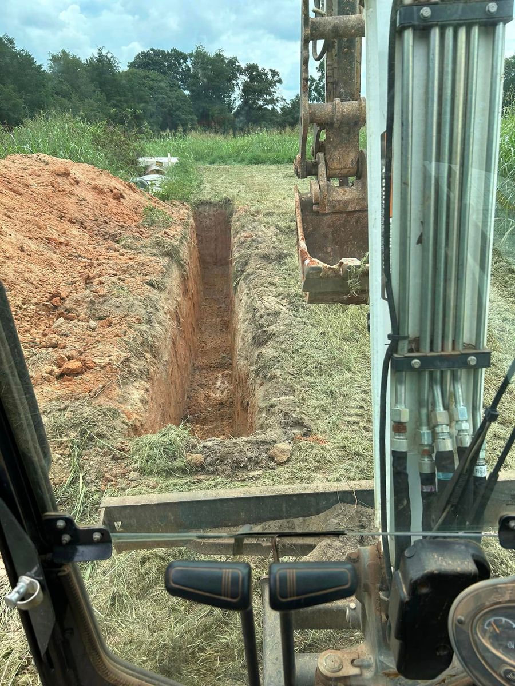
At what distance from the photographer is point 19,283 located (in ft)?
12.7

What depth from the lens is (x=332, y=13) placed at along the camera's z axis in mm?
3537

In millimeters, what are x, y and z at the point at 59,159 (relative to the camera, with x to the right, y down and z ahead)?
(-1511, -1398, 3881)

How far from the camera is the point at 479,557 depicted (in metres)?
1.20

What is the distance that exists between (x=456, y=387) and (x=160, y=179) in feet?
34.2

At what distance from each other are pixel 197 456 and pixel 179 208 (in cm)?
757

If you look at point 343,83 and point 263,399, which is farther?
point 263,399

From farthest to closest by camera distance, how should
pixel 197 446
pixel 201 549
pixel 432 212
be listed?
1. pixel 197 446
2. pixel 201 549
3. pixel 432 212

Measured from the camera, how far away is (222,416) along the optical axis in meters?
7.45

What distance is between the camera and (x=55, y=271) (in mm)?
5441

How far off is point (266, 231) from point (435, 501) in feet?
26.4

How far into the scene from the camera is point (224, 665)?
249cm

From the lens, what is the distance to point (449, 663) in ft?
4.08

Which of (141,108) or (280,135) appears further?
(280,135)

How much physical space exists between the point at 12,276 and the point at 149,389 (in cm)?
202

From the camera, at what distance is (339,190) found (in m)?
4.36

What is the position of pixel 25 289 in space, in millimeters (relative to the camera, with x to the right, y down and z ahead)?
(-1903, -439, 4176)

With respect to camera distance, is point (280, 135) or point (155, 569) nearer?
point (155, 569)

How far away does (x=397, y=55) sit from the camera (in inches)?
51.1

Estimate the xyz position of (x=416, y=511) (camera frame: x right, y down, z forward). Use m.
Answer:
(0.51, 0.55, 1.65)

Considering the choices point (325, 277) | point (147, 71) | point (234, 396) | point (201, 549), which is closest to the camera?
point (147, 71)

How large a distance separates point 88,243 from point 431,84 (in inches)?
234

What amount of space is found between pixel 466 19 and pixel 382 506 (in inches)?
58.4
